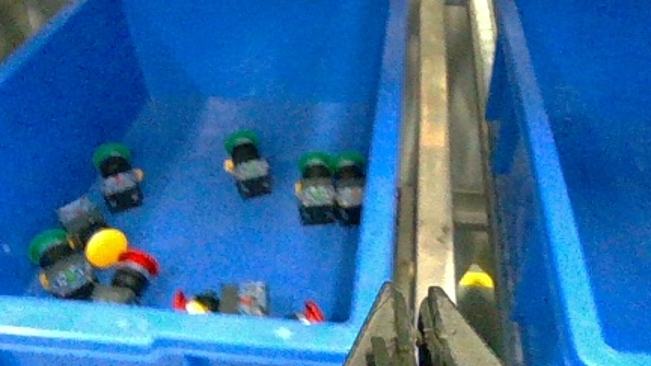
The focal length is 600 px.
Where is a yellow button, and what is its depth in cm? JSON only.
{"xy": [104, 246], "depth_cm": 54.5}
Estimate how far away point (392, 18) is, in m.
0.637
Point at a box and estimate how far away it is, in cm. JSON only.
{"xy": [558, 252], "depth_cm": 35.3}
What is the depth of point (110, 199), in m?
0.614
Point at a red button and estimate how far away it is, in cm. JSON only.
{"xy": [137, 267], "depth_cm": 53.4}
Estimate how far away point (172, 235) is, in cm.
59.6
